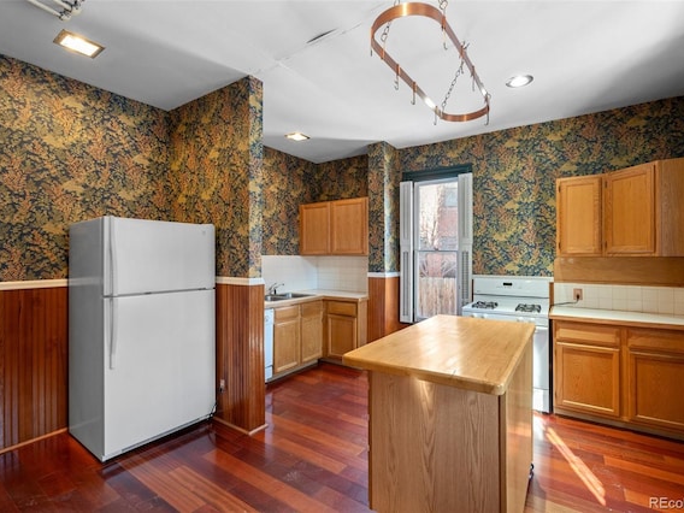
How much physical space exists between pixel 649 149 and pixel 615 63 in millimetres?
1101

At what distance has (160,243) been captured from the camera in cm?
255

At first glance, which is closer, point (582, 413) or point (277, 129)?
point (582, 413)

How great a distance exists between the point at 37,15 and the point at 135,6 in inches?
23.9

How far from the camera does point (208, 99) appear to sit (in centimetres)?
299

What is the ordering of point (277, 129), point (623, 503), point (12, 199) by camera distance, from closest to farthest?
point (623, 503), point (12, 199), point (277, 129)

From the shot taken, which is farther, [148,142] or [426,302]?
[426,302]

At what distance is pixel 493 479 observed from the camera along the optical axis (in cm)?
137

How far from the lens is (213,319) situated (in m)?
2.89

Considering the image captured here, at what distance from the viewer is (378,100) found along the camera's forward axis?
10.2 feet

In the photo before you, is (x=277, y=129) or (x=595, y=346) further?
(x=277, y=129)

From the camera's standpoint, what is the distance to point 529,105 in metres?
3.19

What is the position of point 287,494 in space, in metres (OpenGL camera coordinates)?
(-0.31, -1.34, -2.00)

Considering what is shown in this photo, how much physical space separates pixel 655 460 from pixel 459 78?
9.77 ft

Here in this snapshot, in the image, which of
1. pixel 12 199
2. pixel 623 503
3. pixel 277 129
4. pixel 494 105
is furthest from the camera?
pixel 277 129

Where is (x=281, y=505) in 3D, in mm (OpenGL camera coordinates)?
(-329, -1341, -1913)

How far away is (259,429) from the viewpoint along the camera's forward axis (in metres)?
2.74

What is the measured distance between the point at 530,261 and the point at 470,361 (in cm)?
267

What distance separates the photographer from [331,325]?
435 centimetres

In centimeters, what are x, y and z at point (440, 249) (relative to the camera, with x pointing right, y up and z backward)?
(117, 8, -422)

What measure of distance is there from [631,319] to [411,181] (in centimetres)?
258

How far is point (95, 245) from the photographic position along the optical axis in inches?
93.5

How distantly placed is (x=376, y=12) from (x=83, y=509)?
3.12 m
